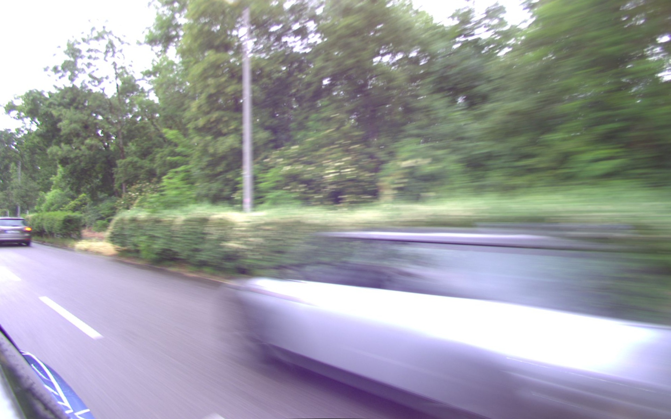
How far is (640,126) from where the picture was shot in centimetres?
875

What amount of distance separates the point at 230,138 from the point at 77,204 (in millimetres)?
34162

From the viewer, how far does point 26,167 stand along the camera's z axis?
232 feet

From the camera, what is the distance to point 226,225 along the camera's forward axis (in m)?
7.99

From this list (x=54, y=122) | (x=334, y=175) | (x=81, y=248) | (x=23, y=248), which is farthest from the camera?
(x=54, y=122)

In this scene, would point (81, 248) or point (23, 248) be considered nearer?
point (81, 248)

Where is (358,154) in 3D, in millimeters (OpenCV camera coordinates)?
(1202, -2256, 15068)

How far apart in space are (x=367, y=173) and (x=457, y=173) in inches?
185

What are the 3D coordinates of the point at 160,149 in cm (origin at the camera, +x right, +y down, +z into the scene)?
(-1526, -508, 3131)

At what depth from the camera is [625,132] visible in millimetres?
9421

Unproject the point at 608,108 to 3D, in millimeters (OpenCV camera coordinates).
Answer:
(8428, -2944, 10566)

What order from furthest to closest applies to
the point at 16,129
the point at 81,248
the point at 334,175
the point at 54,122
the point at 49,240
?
the point at 16,129 > the point at 54,122 > the point at 49,240 > the point at 81,248 > the point at 334,175

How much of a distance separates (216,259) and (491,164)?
8421 mm

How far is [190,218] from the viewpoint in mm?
9025

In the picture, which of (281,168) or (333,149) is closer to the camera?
(333,149)

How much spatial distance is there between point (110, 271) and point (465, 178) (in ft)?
34.5

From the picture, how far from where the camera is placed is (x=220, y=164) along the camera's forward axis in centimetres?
1935

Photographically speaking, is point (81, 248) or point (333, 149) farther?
point (81, 248)

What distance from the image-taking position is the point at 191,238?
914 cm

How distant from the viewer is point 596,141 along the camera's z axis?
29.6ft

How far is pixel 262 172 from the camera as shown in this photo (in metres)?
18.0

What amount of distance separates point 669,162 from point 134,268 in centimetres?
1465

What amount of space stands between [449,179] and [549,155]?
2.71 meters
